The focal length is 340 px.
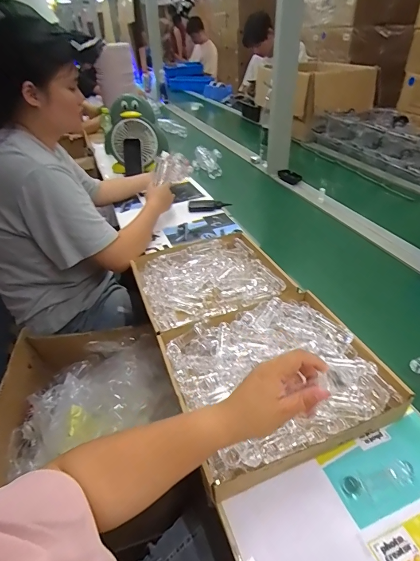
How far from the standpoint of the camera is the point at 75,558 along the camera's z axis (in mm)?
270

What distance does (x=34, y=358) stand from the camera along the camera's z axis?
33.64 inches

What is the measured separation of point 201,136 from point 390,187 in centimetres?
88.8

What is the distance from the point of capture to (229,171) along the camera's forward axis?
150.0 cm

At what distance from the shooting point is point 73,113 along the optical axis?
0.907 meters

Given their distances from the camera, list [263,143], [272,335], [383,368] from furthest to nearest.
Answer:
[263,143] > [272,335] > [383,368]

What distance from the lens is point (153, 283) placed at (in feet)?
2.456

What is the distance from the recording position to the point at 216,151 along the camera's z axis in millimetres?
1494

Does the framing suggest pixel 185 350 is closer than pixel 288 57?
Yes

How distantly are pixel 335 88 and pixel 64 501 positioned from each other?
1920 millimetres

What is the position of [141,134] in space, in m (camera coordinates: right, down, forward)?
(-0.313, -0.666, 1.547)

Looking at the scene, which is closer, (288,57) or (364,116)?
(288,57)

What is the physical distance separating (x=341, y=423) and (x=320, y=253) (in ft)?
2.415

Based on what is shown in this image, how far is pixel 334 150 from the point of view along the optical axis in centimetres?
155.0

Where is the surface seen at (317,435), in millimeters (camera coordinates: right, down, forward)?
(144, 206, 452)

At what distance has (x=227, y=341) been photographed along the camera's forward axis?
59.4 centimetres

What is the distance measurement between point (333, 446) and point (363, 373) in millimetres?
123

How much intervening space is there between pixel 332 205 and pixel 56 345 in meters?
0.963

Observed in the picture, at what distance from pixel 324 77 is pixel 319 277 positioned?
1117mm

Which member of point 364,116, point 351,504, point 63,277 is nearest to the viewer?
point 351,504

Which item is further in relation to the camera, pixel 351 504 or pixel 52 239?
pixel 52 239

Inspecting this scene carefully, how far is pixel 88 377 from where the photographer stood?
2.778ft

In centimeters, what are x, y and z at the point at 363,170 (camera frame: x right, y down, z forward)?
(63.6, -45.4, 140.1)
